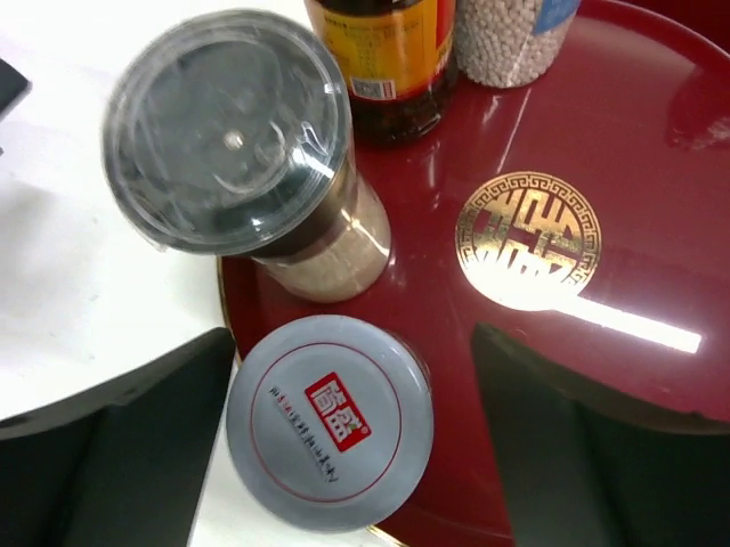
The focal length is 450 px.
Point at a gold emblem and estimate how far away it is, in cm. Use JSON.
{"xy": [527, 239], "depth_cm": 22.2}
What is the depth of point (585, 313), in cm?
21.3
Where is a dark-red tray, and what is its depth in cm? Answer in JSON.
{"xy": [639, 170], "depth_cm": 22.1}
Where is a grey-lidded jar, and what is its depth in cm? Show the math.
Location: (327, 422)
Endpoints: (226, 423), (432, 423)
Apparent size = 432 - 226 = 206 px
Physical size ~ 5.5 cm
Distance from the camera = focal length * physical size / apparent size = 450 * 5.5 / 206 = 12.0 cm
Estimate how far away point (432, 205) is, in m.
0.230
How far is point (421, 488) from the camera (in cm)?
20.9
